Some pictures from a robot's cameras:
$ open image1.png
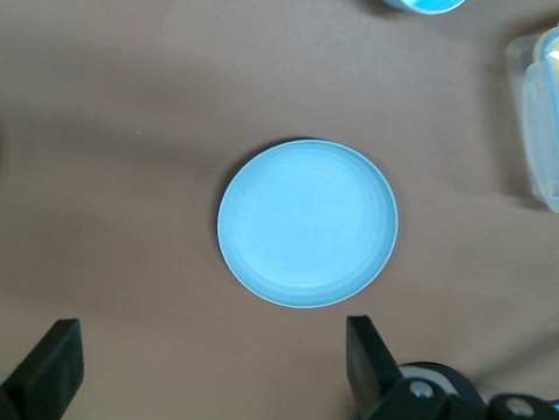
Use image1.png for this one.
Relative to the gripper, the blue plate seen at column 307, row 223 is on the right.
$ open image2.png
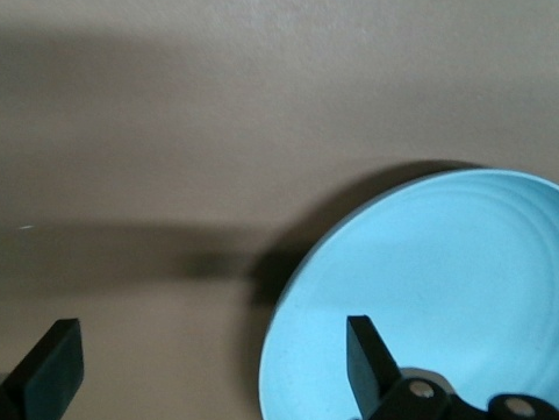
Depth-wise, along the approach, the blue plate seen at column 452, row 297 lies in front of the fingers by 2.8 inches.
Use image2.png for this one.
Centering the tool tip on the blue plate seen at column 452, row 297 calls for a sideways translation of 4.8 inches right.
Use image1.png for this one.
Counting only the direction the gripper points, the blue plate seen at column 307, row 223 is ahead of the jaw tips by 13.6 inches.
